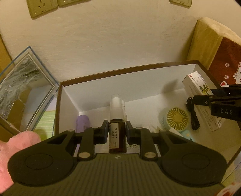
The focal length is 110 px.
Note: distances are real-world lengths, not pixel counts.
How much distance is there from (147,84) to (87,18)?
231 mm

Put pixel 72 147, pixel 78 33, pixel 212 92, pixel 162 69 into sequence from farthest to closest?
1. pixel 78 33
2. pixel 162 69
3. pixel 212 92
4. pixel 72 147

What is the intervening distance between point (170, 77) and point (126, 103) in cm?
13.9

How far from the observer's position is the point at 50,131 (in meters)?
0.258

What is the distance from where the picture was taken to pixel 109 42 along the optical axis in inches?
11.85

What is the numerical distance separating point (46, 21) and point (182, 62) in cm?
36.8

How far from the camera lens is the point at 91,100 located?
10.45 inches

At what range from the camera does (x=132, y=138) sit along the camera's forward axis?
9.7 cm

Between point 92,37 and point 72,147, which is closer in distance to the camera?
point 72,147

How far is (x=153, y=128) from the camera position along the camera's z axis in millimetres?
258

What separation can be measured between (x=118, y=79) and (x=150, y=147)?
177 millimetres

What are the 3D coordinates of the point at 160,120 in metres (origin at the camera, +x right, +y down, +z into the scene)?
(0.110, 0.062, 0.270)

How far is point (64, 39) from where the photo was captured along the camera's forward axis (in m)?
0.262

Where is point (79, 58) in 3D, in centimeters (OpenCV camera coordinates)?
(-11.8, -11.6, 32.1)

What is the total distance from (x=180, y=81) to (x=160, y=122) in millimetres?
134

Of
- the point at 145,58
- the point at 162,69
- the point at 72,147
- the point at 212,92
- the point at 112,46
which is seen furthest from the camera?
the point at 145,58

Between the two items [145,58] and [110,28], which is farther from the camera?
[145,58]

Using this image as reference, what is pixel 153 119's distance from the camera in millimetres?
272

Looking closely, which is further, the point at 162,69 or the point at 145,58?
the point at 145,58

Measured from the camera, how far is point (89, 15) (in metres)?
0.228

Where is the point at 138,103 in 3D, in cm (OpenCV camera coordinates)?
(5.7, 2.2, 30.3)

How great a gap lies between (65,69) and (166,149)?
0.365 metres

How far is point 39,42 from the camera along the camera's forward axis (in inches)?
9.55
